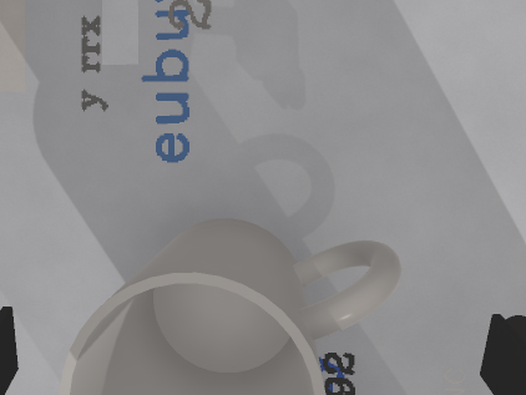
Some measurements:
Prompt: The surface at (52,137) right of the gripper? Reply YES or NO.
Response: NO

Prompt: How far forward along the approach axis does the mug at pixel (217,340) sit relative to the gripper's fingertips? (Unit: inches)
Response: 4.2 in.

